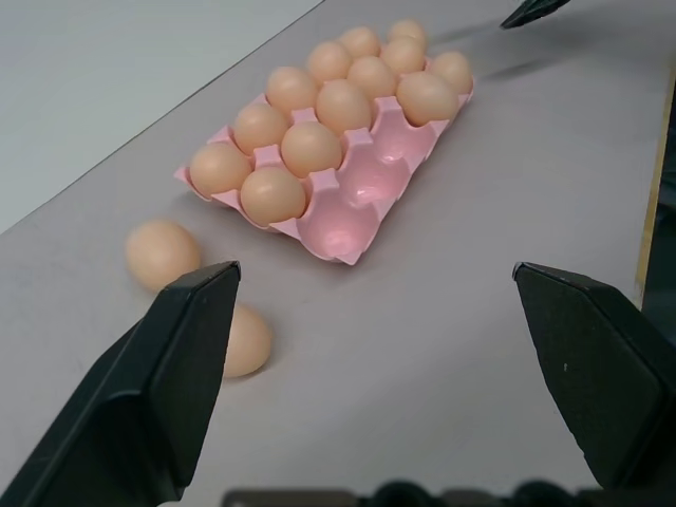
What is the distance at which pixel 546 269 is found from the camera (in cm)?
9.3

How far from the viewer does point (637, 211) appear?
291mm

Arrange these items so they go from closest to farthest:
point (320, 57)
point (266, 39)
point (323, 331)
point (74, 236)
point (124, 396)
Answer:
point (124, 396) → point (323, 331) → point (74, 236) → point (320, 57) → point (266, 39)

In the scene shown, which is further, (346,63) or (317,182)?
(346,63)

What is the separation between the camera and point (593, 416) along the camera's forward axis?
7.4cm

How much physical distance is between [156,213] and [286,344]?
13.5 centimetres

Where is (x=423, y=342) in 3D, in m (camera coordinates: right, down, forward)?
(0.046, 0.047, 0.227)

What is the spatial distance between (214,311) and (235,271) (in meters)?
0.015

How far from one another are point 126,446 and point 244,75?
0.377 metres

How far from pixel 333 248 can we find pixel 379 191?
55 mm

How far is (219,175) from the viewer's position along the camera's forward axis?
25.4 cm

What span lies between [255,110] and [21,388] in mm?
209

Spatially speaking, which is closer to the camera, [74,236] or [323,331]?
[323,331]

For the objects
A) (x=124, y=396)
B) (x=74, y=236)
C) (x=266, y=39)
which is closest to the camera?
(x=124, y=396)

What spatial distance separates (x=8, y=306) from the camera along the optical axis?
0.783ft

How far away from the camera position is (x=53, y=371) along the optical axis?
21.8 cm

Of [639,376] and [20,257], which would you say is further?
[20,257]

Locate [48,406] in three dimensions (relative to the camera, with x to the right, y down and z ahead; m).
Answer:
(-0.147, 0.075, 0.207)

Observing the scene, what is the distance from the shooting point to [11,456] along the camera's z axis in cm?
19.4

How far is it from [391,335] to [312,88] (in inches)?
7.48

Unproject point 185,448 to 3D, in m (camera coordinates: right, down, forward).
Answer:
(-0.026, 0.032, 0.069)

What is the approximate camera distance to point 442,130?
29.1cm

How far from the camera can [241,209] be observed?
9.84 inches
